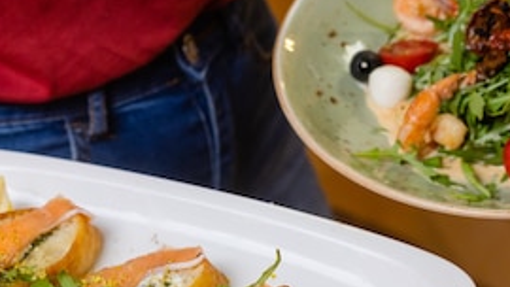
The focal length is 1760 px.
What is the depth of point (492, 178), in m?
0.831
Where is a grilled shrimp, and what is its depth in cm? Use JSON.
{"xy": [429, 110], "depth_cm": 86.2}
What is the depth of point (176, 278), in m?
0.783
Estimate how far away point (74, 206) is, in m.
0.833
